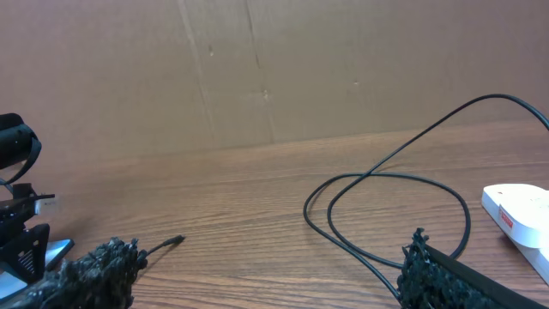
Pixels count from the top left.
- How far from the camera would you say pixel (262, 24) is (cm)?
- 55.1 centimetres
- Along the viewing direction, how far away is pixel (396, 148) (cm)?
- 52.2 centimetres
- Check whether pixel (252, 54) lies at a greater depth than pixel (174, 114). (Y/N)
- N
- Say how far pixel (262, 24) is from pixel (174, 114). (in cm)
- 30.2 centimetres
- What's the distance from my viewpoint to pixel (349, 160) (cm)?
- 51.5 centimetres
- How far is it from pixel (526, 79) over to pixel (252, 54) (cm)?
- 51.4 centimetres
